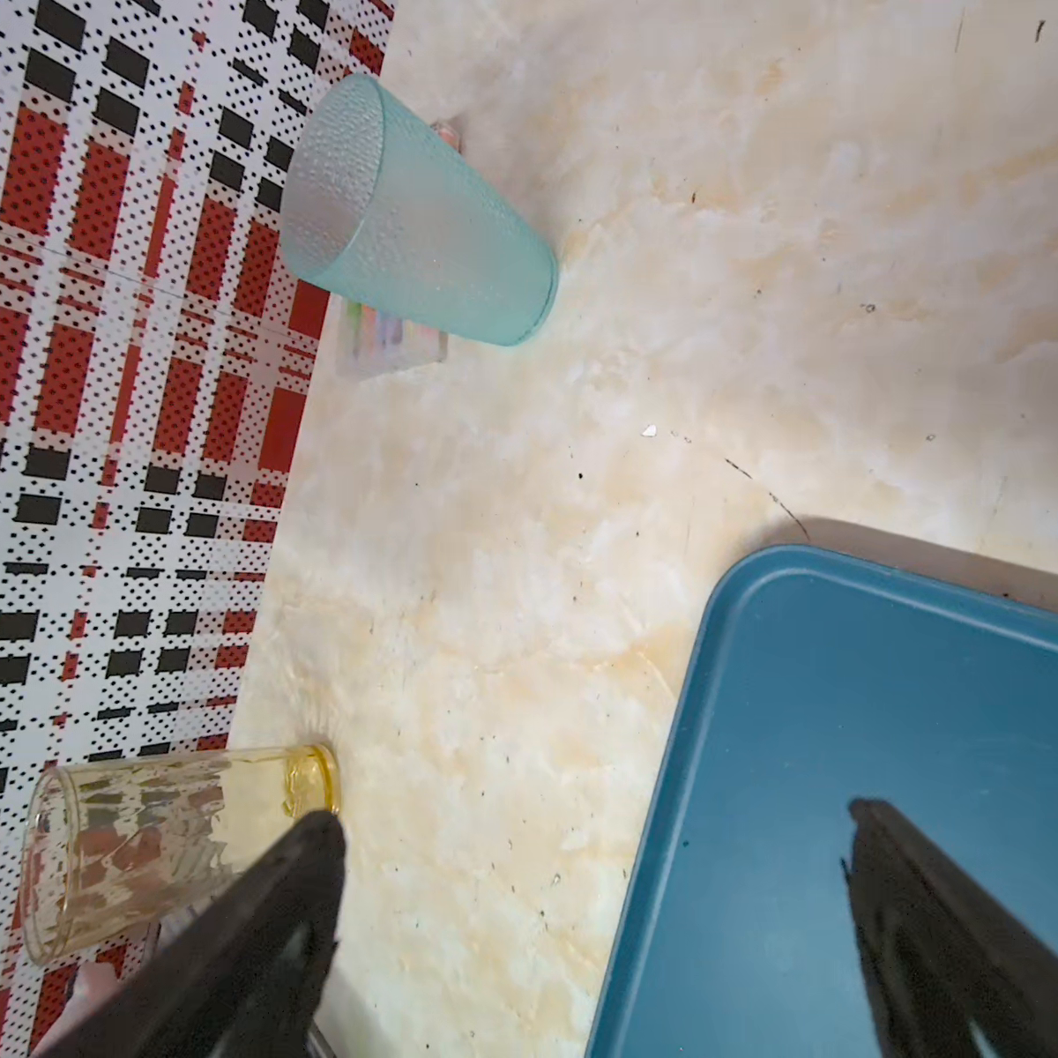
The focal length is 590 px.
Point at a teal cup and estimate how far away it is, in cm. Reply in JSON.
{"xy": [399, 233], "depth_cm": 23.8}
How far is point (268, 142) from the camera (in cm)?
47.1
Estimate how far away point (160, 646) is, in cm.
49.5
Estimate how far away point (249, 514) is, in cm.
52.5
